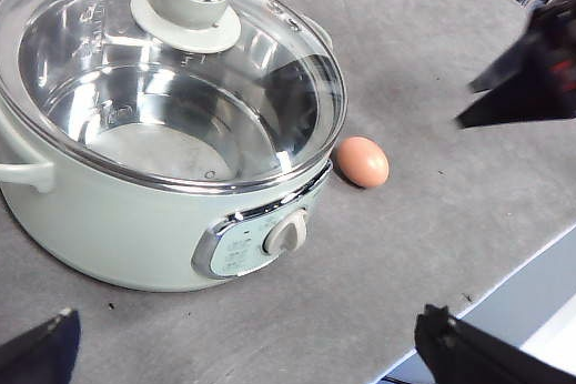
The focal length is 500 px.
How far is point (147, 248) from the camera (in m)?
0.31
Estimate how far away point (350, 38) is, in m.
0.69
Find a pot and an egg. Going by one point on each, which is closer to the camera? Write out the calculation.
Pot: at (111, 216), depth ≈ 29.6 cm
Egg: at (363, 160), depth ≈ 50.1 cm
Comparison: 29.6 < 50.1
Answer: pot
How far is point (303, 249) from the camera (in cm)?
45.3
